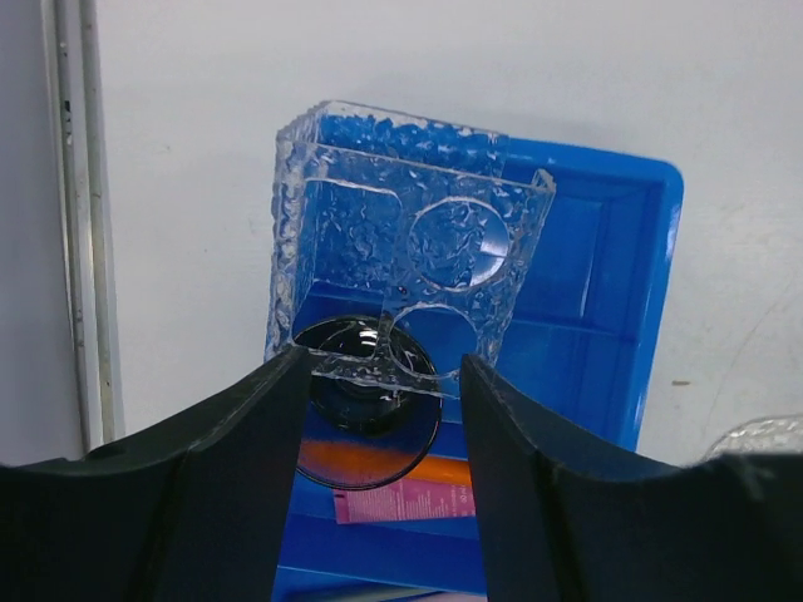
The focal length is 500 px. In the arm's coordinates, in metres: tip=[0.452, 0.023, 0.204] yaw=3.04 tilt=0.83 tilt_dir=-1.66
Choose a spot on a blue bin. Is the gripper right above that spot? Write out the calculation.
Blue bin: pixel (579, 345)
Going straight down, the gripper lands at: (390, 339)
Gap right in the picture ≈ 0.119 m
Gap up in the picture ≈ -0.017 m
Picture right, in the arm's axes = (cos(yaw), sin(yaw)) = (cos(3.04), sin(3.04)) = (-0.995, 0.101)
Picture up, in the arm's axes = (-sin(yaw), cos(yaw)) = (-0.101, -0.995)
Move = gap right × picture right + gap up × picture up = 0.119 × (-0.995, 0.101) + (-0.017) × (-0.101, -0.995) = (-0.117, 0.029) m
New position = tip + move = (0.452, 0.023) + (-0.117, 0.029) = (0.335, 0.052) m
Length of the move = √((-0.117)² + 0.029²) = 0.121 m
Lined up (within 0.02 m)? 0.121 ≥ 0.02, so no
